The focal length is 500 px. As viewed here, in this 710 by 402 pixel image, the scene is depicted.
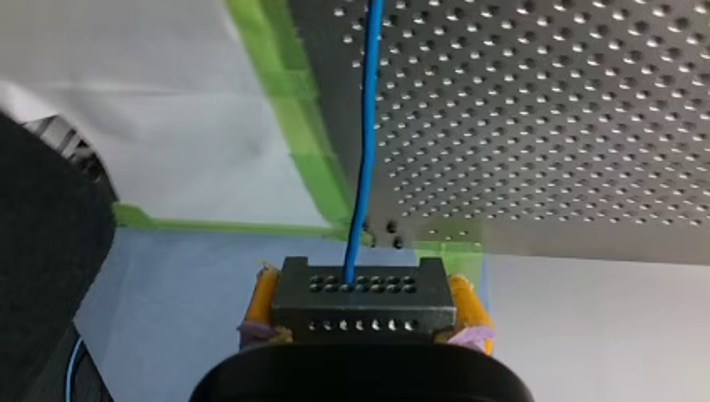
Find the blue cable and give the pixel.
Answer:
(365, 133)

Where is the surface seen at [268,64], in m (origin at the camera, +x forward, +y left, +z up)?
(0.365, 0.064, 0.109)

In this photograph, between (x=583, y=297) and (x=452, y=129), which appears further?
(x=583, y=297)

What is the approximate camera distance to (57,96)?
1.621 feet

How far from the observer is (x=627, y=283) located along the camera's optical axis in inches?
34.11

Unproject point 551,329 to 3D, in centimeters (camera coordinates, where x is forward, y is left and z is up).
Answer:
(88.0, -33.9, -19.8)

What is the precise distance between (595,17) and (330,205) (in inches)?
11.46

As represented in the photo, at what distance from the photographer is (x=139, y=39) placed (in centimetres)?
38.6

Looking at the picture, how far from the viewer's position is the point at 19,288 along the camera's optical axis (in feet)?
1.62

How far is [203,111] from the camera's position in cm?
43.4

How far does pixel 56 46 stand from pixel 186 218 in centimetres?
23.9

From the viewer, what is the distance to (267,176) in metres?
0.49

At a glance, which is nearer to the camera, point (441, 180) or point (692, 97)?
point (692, 97)

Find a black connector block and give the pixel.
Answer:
(360,297)

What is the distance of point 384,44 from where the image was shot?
0.33 m

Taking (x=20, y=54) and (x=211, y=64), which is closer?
(x=211, y=64)

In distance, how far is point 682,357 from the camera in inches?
32.08

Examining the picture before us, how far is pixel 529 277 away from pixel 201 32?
74.7cm

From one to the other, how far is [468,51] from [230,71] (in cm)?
17.7
